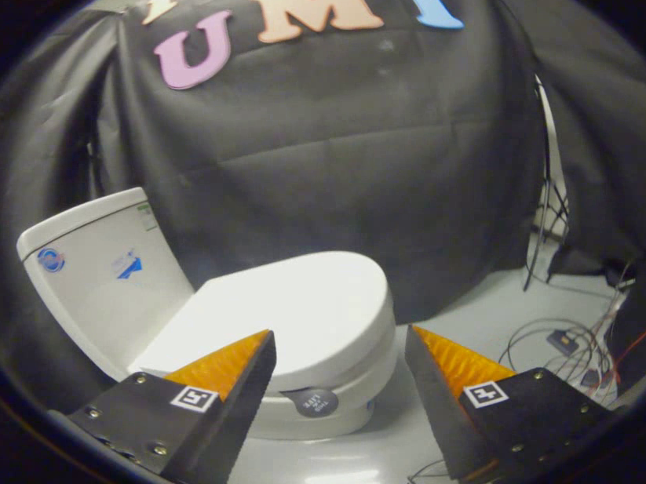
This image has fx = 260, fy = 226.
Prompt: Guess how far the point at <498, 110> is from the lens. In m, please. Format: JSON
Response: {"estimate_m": 0.512}

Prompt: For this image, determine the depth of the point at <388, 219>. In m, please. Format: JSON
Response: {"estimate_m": 0.705}

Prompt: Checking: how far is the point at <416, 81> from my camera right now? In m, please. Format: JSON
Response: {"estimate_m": 0.532}

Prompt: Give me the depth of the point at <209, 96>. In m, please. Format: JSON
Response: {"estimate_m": 0.621}

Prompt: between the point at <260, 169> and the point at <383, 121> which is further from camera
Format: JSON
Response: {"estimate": "point at <260, 169>"}

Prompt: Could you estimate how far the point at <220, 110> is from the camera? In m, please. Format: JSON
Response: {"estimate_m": 0.638}

